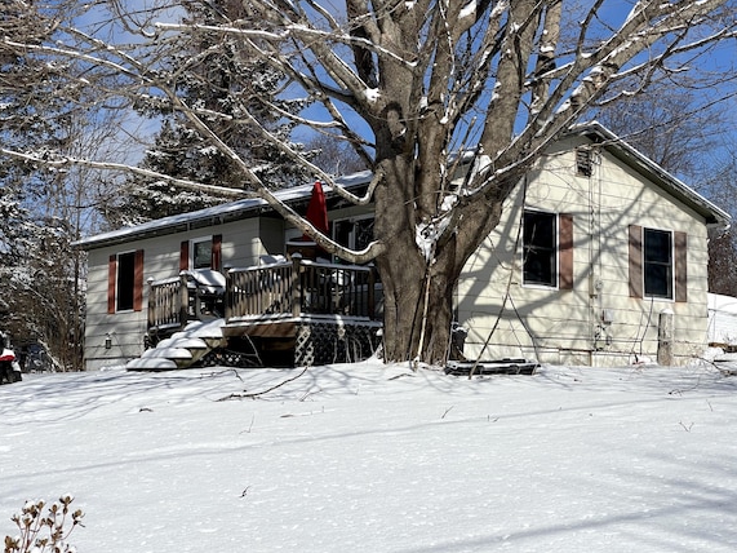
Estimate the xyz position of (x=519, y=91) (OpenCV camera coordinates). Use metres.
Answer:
(1.75, -2.14, 9.66)

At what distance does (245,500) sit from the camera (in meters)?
3.60

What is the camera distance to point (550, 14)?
9.96m

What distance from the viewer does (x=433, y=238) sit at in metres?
9.56

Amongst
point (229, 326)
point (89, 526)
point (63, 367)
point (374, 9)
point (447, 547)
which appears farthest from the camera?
point (63, 367)

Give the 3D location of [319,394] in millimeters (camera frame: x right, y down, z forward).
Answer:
(-454, 1093, 7667)

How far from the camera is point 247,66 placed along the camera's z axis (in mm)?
10258

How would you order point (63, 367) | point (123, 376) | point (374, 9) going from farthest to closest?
point (63, 367) → point (123, 376) → point (374, 9)

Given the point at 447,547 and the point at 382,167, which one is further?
the point at 382,167

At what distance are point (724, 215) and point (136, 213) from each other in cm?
1890

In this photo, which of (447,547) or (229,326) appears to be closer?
(447,547)

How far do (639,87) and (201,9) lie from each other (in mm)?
4609

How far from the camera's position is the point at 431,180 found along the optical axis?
9.95 metres

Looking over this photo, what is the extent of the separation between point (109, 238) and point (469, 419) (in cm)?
1585

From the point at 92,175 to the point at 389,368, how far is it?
14663 mm

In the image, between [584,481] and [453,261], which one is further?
[453,261]

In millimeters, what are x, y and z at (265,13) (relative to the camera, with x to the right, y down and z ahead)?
(-1054, -2680, 8511)

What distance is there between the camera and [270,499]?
3610 millimetres

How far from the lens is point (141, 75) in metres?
8.24

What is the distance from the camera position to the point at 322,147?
35385 mm

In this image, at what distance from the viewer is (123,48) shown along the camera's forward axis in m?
8.27

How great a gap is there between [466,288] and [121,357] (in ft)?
31.4

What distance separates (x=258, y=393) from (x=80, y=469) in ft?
10.9
